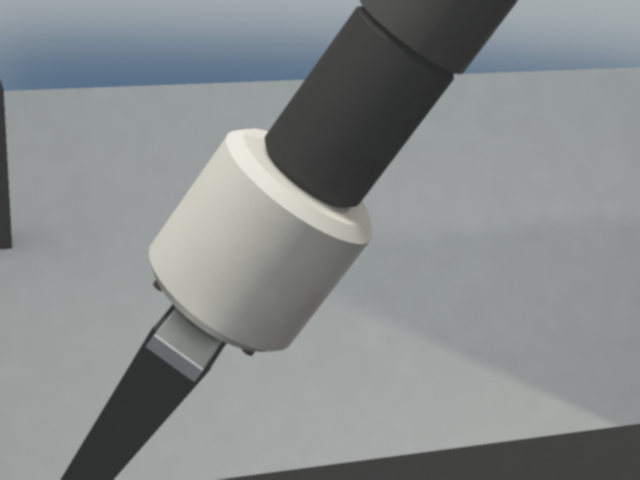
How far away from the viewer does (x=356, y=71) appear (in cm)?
40.4

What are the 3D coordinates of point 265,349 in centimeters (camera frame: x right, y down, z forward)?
(-1.9, 3.8, 43.5)

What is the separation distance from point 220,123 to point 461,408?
6.942ft

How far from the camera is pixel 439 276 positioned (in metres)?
3.16

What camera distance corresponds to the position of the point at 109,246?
10.714 ft

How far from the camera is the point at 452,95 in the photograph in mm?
4890

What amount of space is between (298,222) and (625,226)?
3276mm

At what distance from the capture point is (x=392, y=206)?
3645 millimetres

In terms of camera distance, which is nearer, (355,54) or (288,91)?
(355,54)

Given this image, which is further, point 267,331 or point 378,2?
point 267,331

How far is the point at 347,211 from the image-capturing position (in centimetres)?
43.1

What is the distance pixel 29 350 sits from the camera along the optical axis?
2686mm

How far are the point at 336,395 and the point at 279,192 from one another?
2.17 m

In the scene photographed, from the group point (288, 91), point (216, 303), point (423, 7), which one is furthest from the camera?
point (288, 91)

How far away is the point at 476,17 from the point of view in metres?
0.40

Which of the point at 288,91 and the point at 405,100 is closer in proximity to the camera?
the point at 405,100

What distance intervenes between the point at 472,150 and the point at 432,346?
1.54 metres

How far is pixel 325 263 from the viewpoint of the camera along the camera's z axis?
421 millimetres

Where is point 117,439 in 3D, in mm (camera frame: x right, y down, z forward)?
(-74, 73, 451)

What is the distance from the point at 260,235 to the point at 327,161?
1.30 inches

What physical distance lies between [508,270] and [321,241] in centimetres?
284.8

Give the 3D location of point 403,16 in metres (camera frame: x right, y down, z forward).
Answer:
(0.027, -0.071, 0.395)

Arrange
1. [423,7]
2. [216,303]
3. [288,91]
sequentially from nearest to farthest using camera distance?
[423,7] < [216,303] < [288,91]
